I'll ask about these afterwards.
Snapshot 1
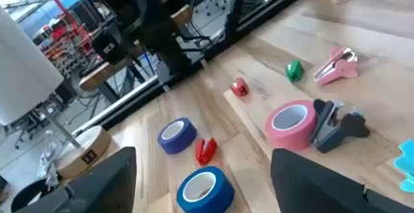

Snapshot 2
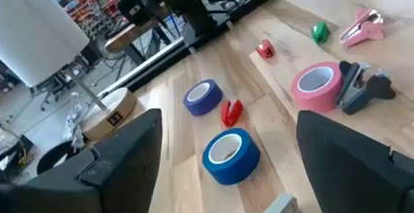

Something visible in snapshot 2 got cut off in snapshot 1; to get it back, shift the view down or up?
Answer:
down
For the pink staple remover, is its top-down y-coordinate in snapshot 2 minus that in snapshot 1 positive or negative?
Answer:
negative
